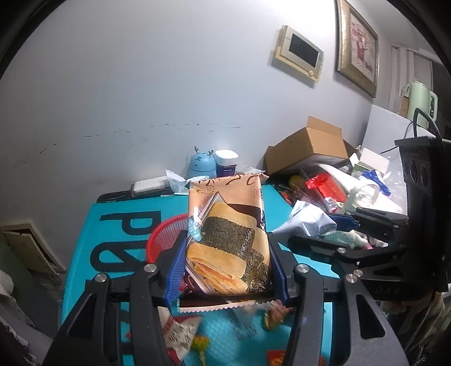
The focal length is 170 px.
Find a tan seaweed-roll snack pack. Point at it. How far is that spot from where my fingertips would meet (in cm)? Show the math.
Where the fingertips would meet: at (224, 235), depth ≈ 13.1 cm
Tan seaweed-roll snack pack: at (227, 250), depth ≈ 10.1 cm
Forward = object depth - fingertip depth = 10.1 - 13.1 = -3.0 cm
Right of the fingertips ≈ 0.2 cm
Down from the fingertips ≈ 0.2 cm
Straight-line distance = sqrt(forward^2 + right^2 + down^2) = sqrt((-3.0)^2 + 0.2^2 + 0.2^2) = 3.0 cm
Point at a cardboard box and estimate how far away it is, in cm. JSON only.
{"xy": [318, 142], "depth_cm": 45.5}
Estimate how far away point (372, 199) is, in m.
0.30
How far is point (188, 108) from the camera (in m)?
0.46
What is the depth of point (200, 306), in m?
0.08
